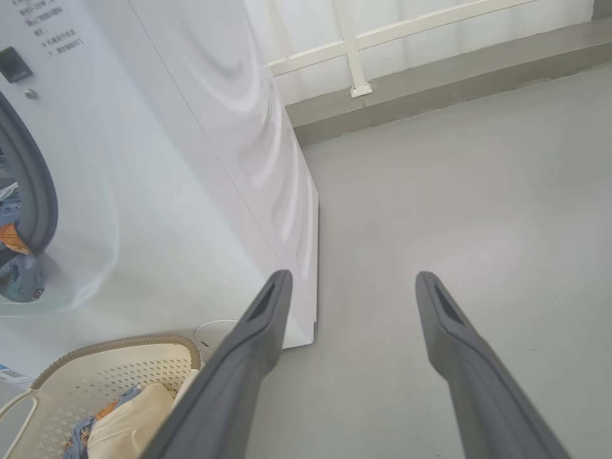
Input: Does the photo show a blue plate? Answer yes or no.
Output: No.
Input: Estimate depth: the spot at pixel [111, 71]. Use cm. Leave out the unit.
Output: 25.5
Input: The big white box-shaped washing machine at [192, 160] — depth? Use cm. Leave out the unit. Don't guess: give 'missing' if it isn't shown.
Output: 30.6
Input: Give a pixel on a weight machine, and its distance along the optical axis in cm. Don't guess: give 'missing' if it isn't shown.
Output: missing
